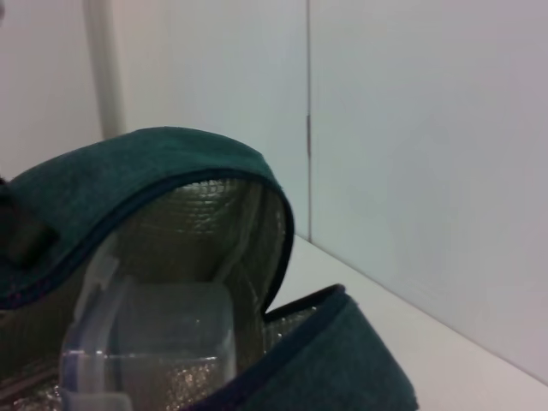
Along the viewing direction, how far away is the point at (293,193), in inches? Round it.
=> I'd estimate 23 inches.
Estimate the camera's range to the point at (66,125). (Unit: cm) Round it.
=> It's about 113 centimeters away.
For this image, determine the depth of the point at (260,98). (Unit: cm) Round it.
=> That's 61 centimeters.
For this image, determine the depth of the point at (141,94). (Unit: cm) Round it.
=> I'd say 97 centimeters.
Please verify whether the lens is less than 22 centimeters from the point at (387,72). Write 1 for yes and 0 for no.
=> 0
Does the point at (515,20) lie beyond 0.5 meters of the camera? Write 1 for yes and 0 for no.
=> 0
